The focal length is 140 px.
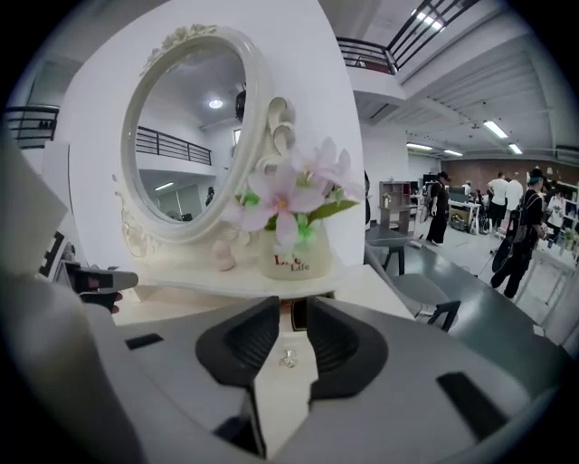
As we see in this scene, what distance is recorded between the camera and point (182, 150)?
2.507 m

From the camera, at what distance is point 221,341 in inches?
1.94

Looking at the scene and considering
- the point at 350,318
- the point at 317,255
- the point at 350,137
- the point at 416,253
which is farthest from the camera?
the point at 416,253

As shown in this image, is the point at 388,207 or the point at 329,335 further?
the point at 388,207

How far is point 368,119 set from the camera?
2.459 metres

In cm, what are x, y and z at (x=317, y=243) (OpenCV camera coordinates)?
(3.5, 1.8, 18.9)

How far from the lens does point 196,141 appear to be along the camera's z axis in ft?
9.247

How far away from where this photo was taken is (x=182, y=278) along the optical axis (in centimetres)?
23.0

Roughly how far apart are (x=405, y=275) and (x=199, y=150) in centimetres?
453.8

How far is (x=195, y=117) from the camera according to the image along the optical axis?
2.598 m

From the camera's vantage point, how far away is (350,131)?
0.888ft

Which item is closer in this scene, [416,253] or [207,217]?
[207,217]

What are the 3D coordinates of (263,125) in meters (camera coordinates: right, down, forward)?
(-0.055, -0.204, 0.226)

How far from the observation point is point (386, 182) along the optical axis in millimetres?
2826

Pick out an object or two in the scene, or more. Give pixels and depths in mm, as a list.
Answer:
- flower pot (294, 258): 188 mm

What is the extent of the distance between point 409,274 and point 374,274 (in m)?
0.652

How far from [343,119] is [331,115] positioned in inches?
1.20

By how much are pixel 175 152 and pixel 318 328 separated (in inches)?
157.03
